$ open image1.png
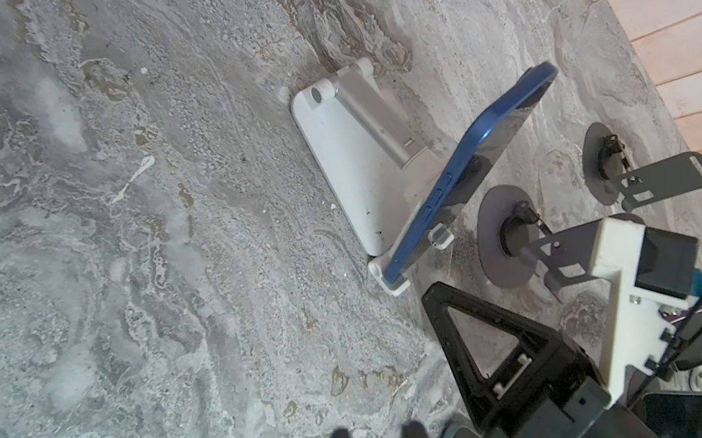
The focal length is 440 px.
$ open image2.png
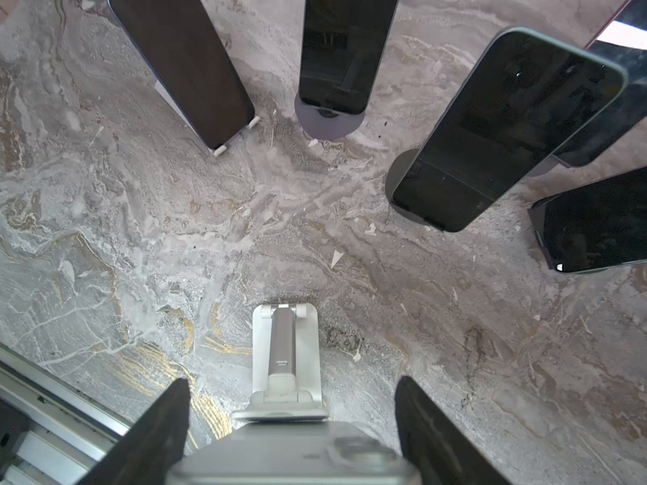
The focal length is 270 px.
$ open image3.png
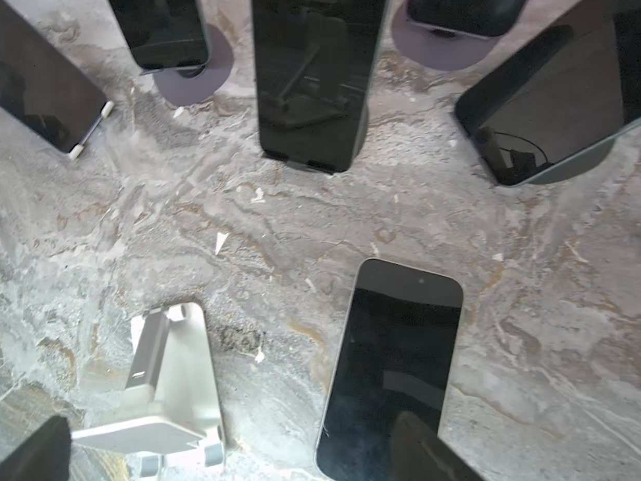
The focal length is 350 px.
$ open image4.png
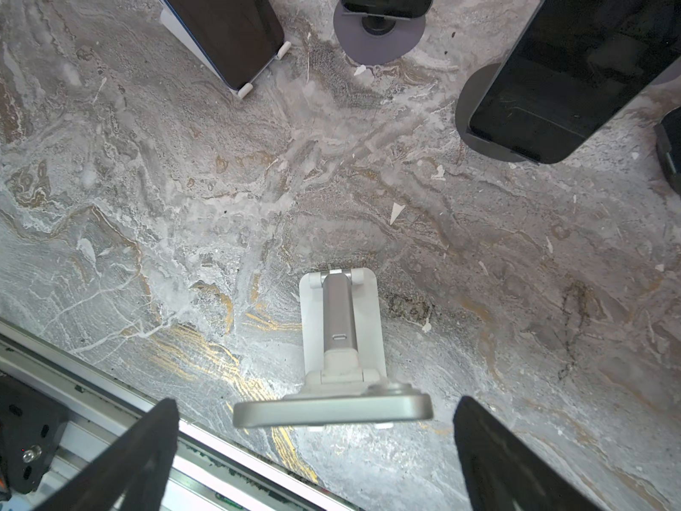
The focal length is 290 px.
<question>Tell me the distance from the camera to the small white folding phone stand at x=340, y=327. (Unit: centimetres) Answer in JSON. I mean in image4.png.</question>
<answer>{"answer_cm": 19.0}</answer>
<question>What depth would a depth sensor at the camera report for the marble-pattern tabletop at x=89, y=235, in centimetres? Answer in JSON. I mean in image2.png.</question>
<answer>{"answer_cm": 27.8}</answer>
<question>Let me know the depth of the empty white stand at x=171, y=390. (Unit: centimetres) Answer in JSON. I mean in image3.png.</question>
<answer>{"answer_cm": 25.5}</answer>
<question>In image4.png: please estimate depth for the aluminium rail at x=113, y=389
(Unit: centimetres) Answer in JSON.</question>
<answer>{"answer_cm": 24.6}</answer>
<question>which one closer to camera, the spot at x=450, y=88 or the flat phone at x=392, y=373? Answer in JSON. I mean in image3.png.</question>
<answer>{"answer": "flat phone at x=392, y=373"}</answer>
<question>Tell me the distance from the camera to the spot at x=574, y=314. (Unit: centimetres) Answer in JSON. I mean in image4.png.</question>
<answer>{"answer_cm": 24.3}</answer>
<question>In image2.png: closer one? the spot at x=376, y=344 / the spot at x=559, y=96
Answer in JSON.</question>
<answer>{"answer": "spot at x=559, y=96"}</answer>
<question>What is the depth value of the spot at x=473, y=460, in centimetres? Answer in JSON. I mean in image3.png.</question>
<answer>{"answer_cm": 25.9}</answer>
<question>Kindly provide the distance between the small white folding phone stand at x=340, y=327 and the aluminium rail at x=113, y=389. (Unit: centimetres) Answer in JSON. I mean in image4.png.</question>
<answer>{"answer_cm": 22.6}</answer>
